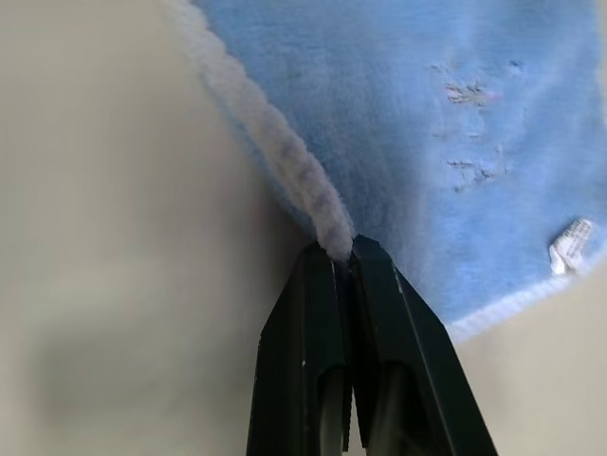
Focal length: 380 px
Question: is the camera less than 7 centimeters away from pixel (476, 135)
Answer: No

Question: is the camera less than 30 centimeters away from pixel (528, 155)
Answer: Yes

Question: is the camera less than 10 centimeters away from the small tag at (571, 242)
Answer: No

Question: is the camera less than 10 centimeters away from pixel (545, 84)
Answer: No

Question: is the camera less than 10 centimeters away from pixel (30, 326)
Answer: Yes

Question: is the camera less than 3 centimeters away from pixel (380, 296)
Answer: No

